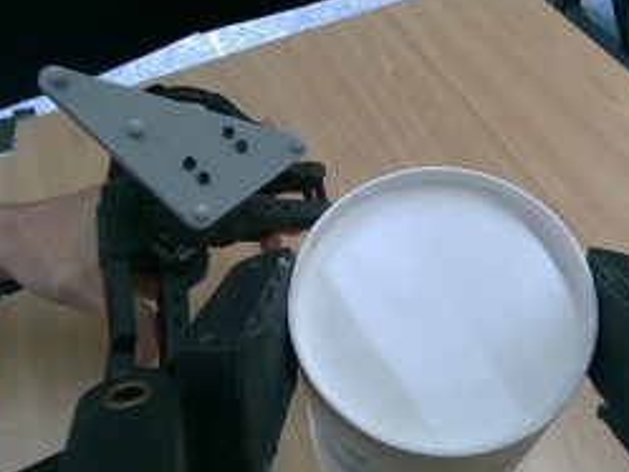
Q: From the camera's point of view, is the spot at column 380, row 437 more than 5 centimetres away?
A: Yes.
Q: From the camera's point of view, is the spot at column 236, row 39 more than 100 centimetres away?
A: Yes.
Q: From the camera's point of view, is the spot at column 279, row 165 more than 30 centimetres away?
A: No.
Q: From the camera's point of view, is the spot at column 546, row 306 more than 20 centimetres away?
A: No.
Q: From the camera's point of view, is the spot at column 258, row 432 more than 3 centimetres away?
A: Yes.
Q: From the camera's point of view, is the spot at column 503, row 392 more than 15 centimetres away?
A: No.
